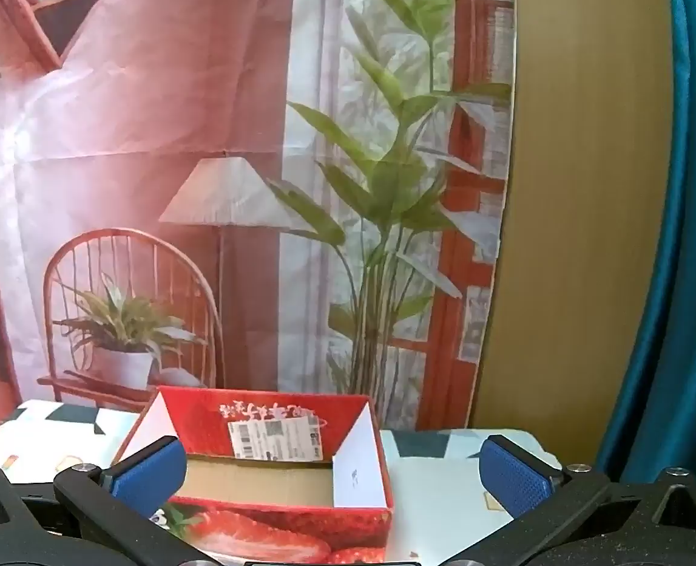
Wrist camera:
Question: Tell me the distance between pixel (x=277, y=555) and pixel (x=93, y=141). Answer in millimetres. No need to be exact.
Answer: 771

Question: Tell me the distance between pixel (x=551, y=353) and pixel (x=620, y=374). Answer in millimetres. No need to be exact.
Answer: 162

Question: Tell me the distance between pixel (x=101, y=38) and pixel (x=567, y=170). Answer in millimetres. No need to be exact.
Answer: 897

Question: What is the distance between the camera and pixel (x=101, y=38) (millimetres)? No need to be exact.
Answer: 686

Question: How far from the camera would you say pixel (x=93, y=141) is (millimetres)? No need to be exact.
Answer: 741

